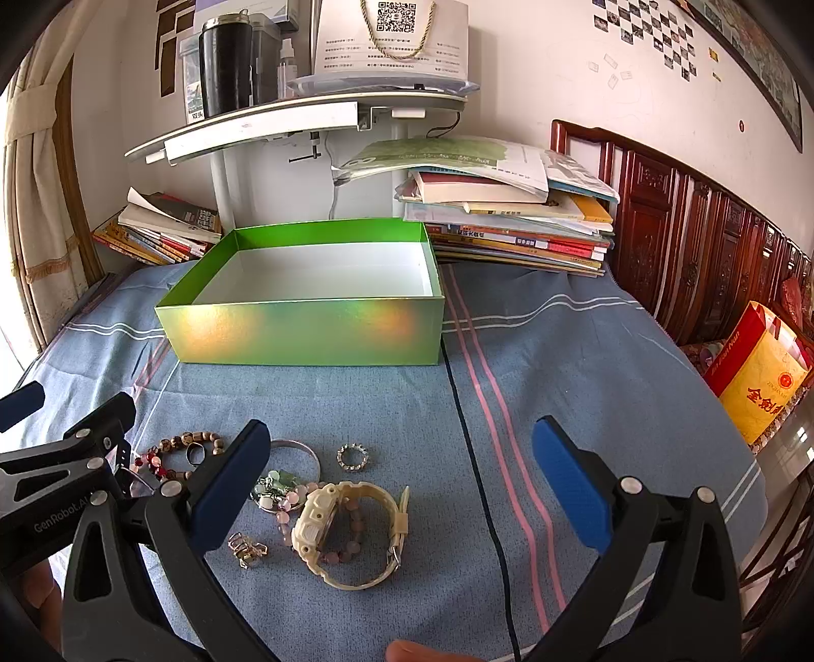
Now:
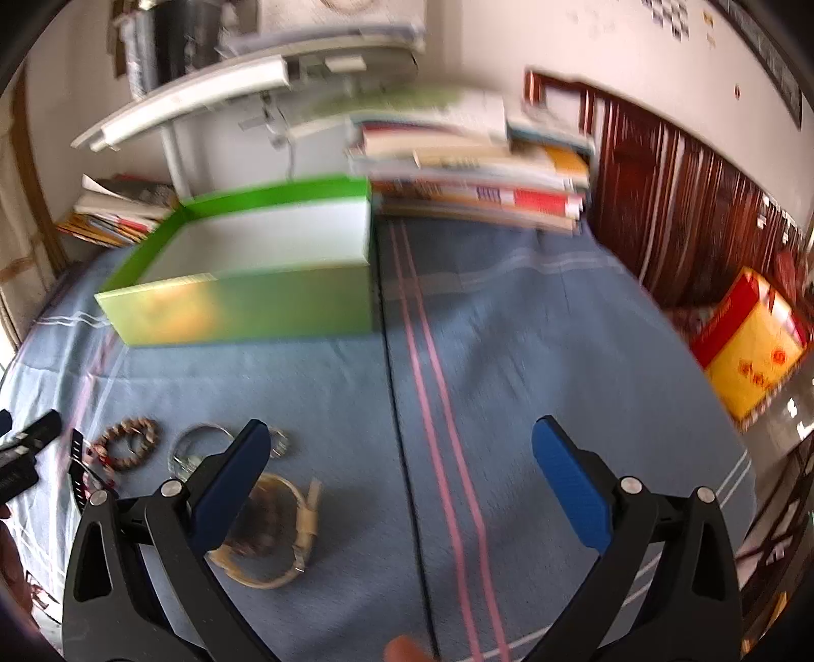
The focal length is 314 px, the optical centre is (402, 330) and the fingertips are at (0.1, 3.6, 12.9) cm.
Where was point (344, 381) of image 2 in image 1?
[416, 403]
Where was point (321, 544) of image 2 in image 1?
[408, 548]
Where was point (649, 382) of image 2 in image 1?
[671, 405]
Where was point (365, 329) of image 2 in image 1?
[432, 358]
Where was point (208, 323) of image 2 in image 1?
[277, 345]
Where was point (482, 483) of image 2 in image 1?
[544, 486]
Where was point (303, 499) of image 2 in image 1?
[393, 506]
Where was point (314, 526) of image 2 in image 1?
[406, 529]
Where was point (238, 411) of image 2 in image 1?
[314, 429]
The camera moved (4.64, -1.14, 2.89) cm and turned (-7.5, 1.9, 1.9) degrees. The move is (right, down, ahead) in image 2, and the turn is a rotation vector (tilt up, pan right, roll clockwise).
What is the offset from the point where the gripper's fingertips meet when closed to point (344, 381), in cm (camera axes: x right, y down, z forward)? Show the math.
Match in image 1: (416, 403)
Lens distortion: small
Without the rotation = (416, 403) rotated by (7.5, -1.9, -1.9) degrees = (407, 360)
Shift in x = 407 − 344 = 63 px
Pixels from centre = 407 − 402 = 5 px
Depth = (focal length × move right − pixels from centre × move ahead) ÷ shift = (314 × 4.64 − 5 × 2.89) ÷ 63 = (1456.96 − 14.45) ÷ 63 = 1442.51 ÷ 63 = 22.9 cm
Right of the camera ≈ -4.4 cm
Down from the camera ≈ 3.7 cm
Offset = (right, down, depth) − fingertips = (-4.4, 3.7, 22.9) − (0.1, 3.6, 12.9) = (-4.5, 0.1, 10.0) cm
Would closing now pinch that exact spot? no
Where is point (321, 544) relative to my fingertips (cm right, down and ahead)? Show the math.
Match in image 1: (408, 548)
Lens distortion: too large to triangulate
Estimated depth ≈ 14.1 cm
Right of the camera ≈ -4.5 cm
Down from the camera ≈ 11.9 cm
Offset = (right, down, depth) − fingertips = (-4.5, 11.9, 14.1) − (0.1, 3.6, 12.9) = (-4.6, 8.3, 1.2) cm
Would closing now pinch that exact spot? no
